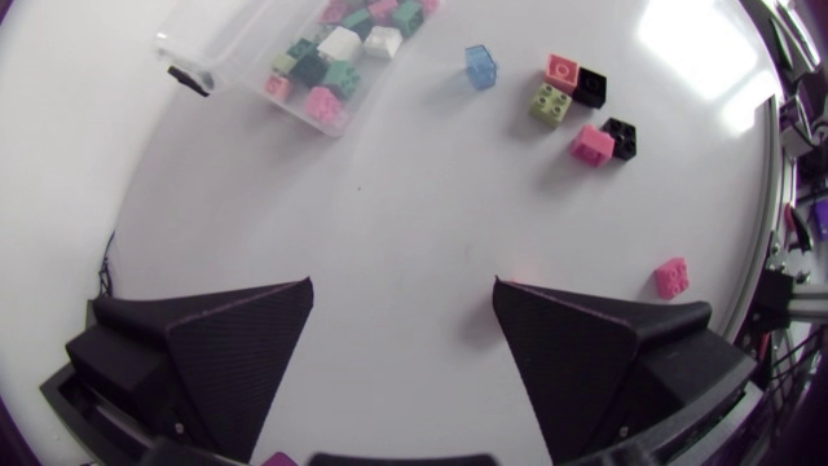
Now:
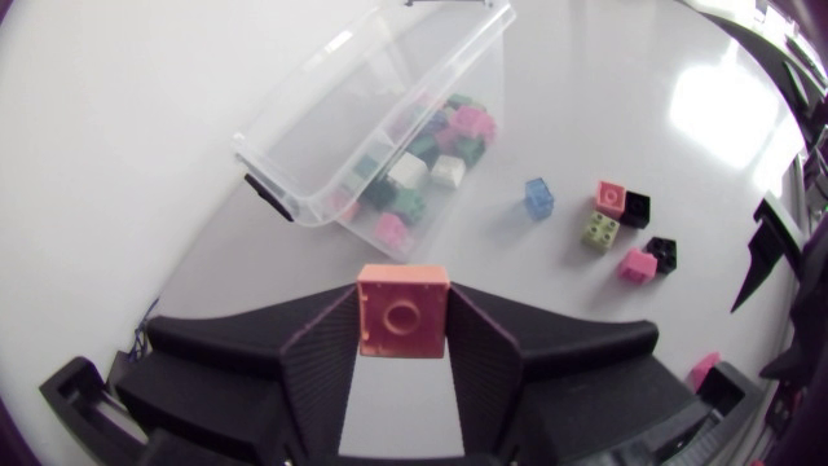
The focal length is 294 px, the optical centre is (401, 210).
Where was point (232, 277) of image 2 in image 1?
[176, 187]
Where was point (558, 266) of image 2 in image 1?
[504, 138]
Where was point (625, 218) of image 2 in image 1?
[578, 94]
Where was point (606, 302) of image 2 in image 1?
[558, 180]
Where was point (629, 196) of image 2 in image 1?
[582, 72]
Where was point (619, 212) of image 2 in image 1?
[571, 87]
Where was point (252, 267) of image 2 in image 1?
[193, 171]
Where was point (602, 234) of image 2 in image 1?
[552, 107]
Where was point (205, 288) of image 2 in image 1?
[153, 206]
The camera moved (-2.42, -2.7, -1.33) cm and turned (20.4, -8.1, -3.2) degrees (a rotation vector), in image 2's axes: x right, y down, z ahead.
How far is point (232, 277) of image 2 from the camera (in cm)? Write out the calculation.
Match in image 1: (176, 187)
Lens distortion: too large to triangulate
Estimated depth ≈ 41.5 cm
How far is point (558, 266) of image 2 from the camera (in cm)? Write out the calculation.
Match in image 1: (504, 138)
Lens distortion: too large to triangulate
Estimated depth ≈ 26.2 cm
